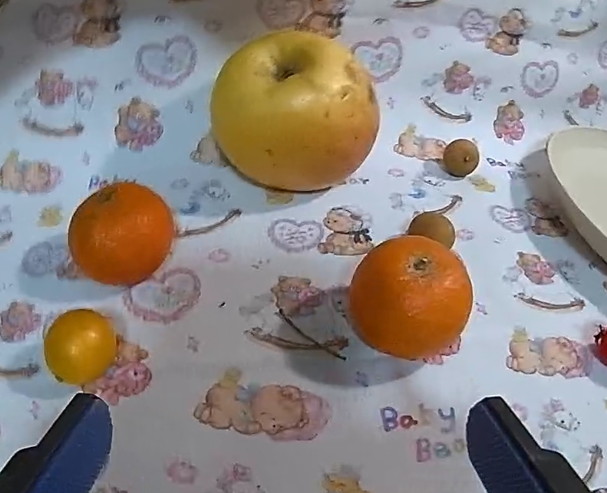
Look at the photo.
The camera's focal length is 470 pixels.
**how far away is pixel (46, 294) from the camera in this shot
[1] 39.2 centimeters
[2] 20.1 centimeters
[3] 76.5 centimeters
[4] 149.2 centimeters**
2

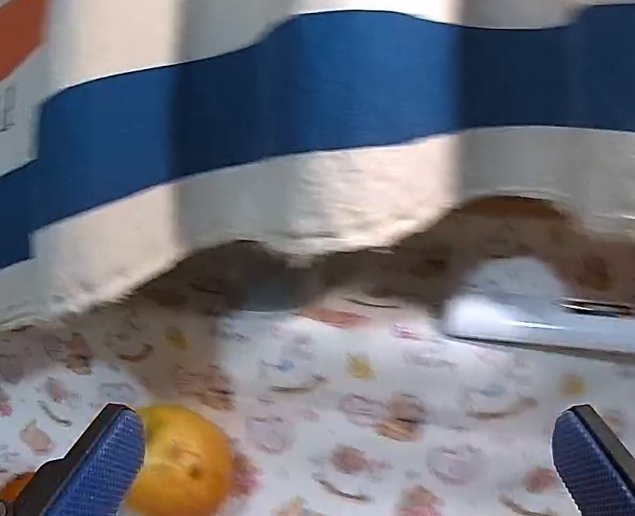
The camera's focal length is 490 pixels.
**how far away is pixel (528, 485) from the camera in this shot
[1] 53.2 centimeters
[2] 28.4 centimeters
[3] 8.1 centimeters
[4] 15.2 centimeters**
2

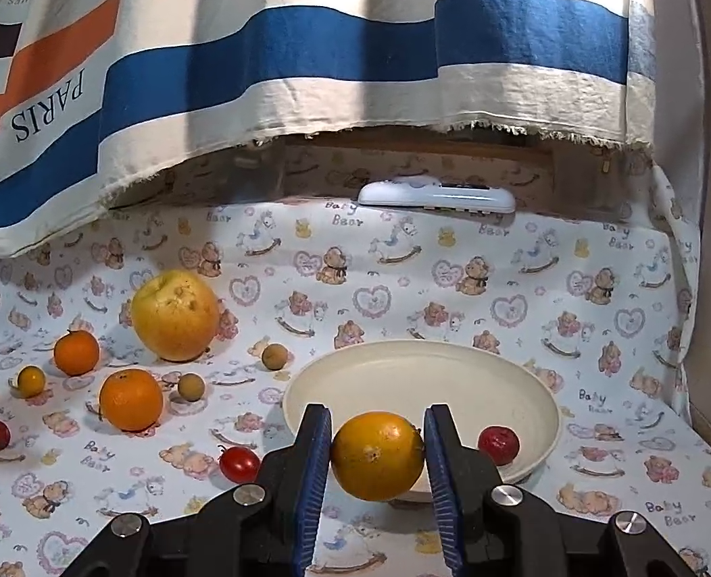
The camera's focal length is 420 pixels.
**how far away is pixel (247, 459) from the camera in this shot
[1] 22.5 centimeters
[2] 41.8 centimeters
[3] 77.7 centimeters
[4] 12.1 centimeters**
1

